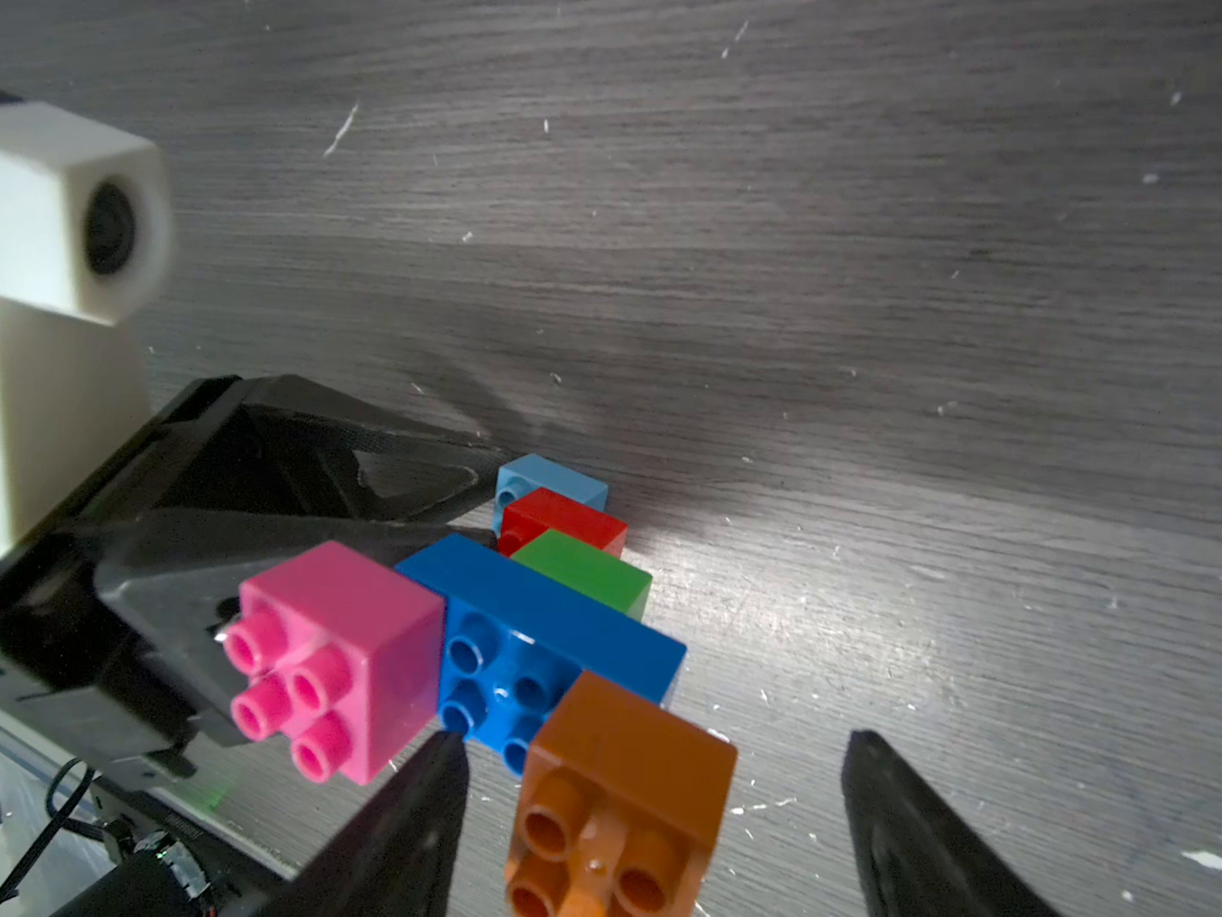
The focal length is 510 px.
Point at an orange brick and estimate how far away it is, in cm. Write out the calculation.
Position in the image: (625, 788)
Edges: (523, 787), (717, 833)
Apparent span = √((717 - 523)² + (833 - 787)²) = 199 px
Real span ≈ 3.2 cm
Depth = focal length × real span / apparent span = 510 × 3.2 / 199 = 8.2 cm
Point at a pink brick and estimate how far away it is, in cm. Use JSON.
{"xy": [334, 641], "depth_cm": 9.0}
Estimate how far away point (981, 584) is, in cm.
14.1
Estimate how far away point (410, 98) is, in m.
0.17
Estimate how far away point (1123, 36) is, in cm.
10.7
